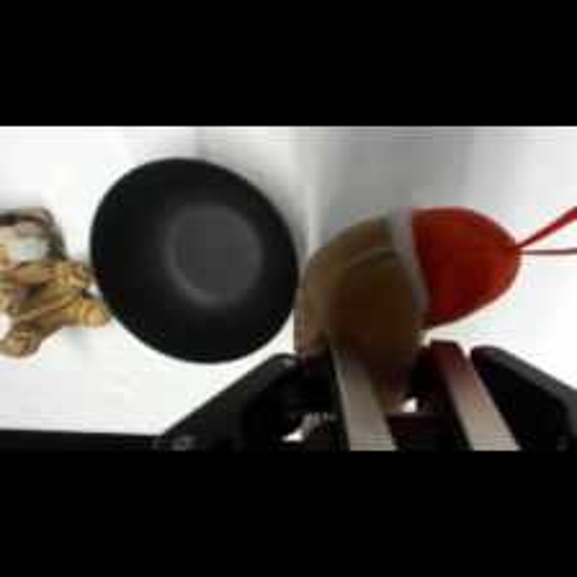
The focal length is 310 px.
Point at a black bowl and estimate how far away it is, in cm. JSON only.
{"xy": [191, 256], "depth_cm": 30.6}
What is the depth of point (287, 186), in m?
0.28
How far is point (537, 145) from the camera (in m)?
0.24
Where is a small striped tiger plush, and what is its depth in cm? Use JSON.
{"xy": [42, 292], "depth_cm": 29.9}
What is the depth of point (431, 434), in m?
0.08
